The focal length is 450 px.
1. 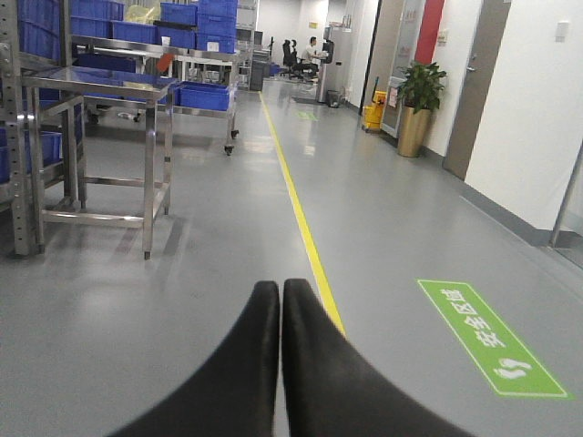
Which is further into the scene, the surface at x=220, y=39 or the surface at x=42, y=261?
The farther one is the surface at x=220, y=39.
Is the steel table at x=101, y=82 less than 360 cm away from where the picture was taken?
Yep.
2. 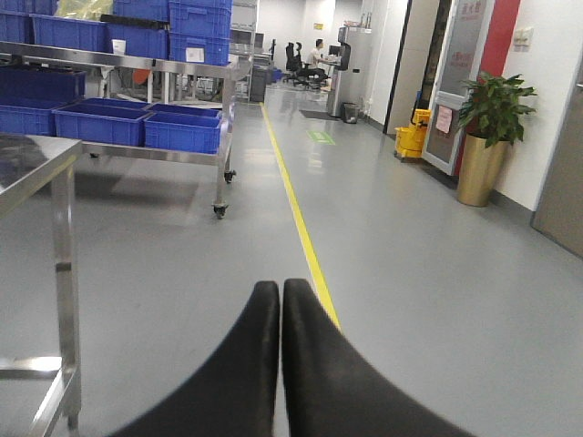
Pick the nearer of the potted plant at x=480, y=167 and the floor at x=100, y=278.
It's the floor.
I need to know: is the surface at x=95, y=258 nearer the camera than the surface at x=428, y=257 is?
Yep.
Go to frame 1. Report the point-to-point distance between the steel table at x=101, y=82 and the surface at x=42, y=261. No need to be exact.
I'd say 80 cm.
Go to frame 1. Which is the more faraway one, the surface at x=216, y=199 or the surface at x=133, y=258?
The more distant is the surface at x=216, y=199.
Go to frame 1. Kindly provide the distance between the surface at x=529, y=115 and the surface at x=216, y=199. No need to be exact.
The distance is about 215 cm.
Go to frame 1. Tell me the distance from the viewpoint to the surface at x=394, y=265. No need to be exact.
I'd say 233 cm.
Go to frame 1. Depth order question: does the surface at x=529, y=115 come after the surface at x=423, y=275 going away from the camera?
Yep.
